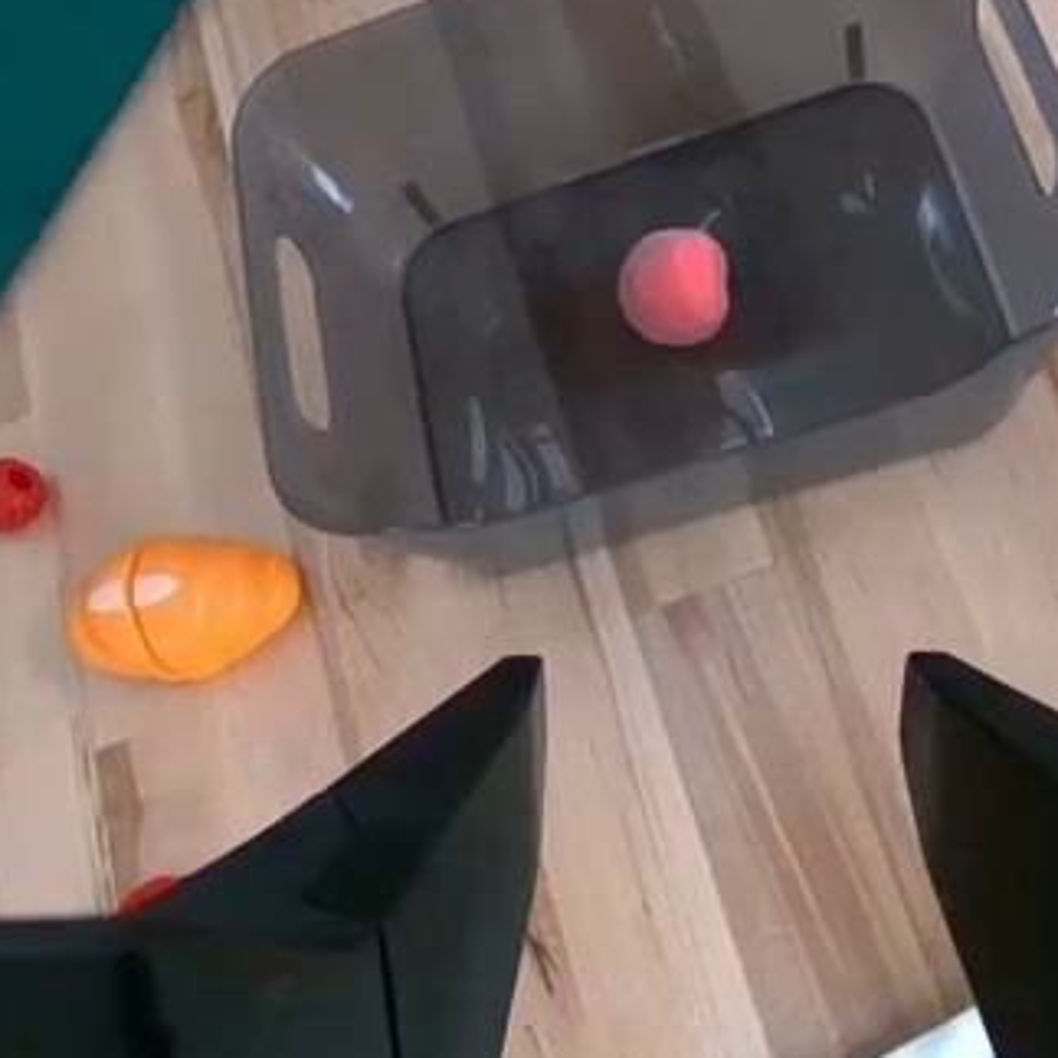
Q1. Sweeping the small orange ridged toy fruit at (x=191, y=597) away from the small red cherry at (x=8, y=486) means moving it which way in the image, left or right?
A: right
B: left
A1. A

Q2. If I stand where the camera is, which way do I move my hand to go from the small red cherry at (x=8, y=486) to the small orange ridged toy fruit at (x=191, y=597), left or right?
A: left
B: right
A2. B

